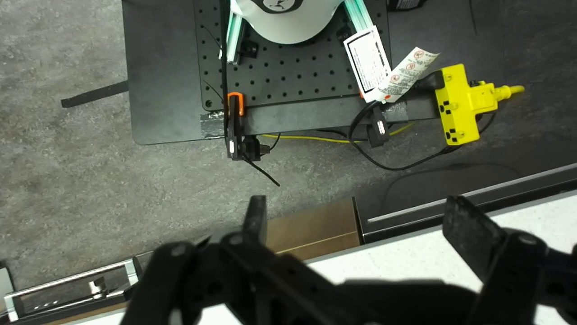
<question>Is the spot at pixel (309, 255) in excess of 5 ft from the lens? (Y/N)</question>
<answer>N</answer>
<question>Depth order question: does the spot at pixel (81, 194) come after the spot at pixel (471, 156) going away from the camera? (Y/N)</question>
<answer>Y</answer>
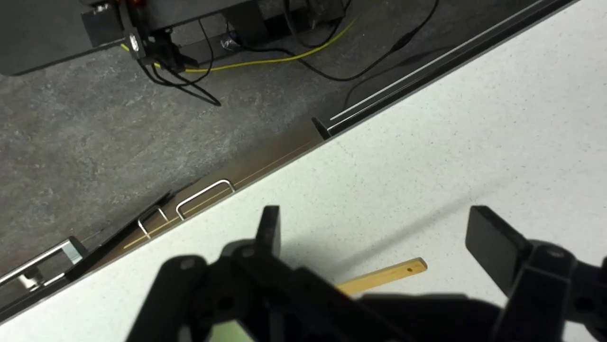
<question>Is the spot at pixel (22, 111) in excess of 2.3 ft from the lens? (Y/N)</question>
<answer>Y</answer>
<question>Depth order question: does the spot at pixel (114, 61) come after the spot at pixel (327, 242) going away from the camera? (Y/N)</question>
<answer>Y</answer>
